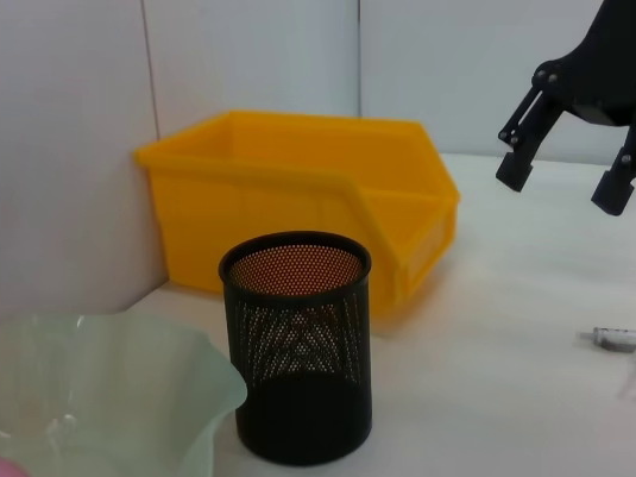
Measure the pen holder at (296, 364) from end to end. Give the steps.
True size ≈ 13.0 cm
Edges: (295, 231), (295, 465)
Size in pixels = 465 - 231 = 234 px
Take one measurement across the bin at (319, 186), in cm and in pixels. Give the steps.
True size ≈ 24.1 cm
Edges: (155, 212), (455, 231)
Size in pixels = √((455 - 155)² + (231 - 212)²) = 301 px
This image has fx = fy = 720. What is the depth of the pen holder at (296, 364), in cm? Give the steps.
Depth = focal length × true size / size in pixels = 720 × 13.0 / 234 = 40.0 cm
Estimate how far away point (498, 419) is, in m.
0.422
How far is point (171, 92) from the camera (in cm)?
59.4
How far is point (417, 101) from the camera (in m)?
0.904
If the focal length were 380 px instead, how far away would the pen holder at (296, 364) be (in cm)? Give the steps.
Depth = focal length × true size / size in pixels = 380 × 13.0 / 234 = 21.1 cm
